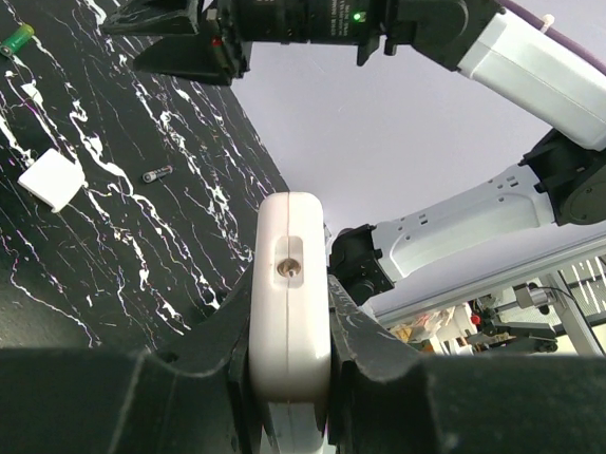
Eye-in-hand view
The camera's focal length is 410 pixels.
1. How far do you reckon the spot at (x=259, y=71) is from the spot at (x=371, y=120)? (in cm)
My estimate is 23.0 centimetres.
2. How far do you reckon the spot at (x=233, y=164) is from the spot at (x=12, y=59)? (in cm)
My estimate is 31.4 centimetres.
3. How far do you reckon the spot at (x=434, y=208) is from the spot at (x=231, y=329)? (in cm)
My estimate is 43.9 centimetres.
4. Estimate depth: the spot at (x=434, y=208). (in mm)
Maybe 493 millimetres.
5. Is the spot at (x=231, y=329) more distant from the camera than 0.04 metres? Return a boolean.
true
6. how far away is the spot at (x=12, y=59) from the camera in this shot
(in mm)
Around 330 millimetres.
